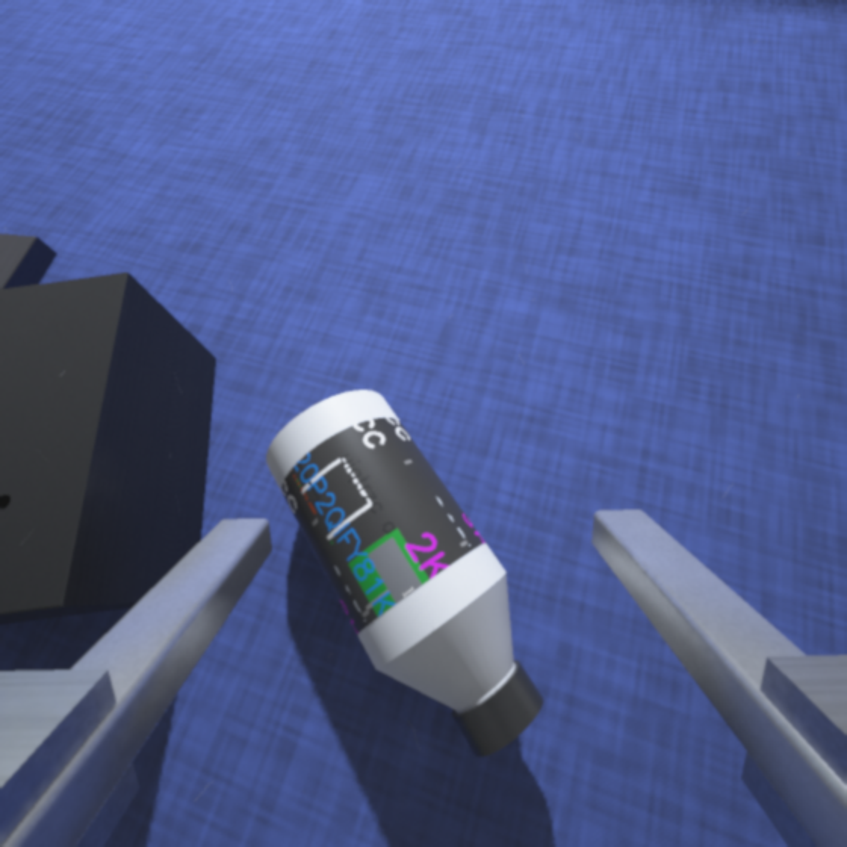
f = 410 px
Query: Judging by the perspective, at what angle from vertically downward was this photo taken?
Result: approximately 22 deg
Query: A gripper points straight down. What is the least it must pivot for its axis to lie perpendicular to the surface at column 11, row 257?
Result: approximately 1 deg
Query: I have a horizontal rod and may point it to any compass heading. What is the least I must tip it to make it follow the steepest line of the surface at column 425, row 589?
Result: approximately 4 deg
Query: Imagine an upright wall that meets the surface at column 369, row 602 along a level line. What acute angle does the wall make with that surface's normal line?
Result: approximately 35 deg
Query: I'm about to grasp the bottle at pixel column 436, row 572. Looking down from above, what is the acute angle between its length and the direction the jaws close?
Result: approximately 57 deg
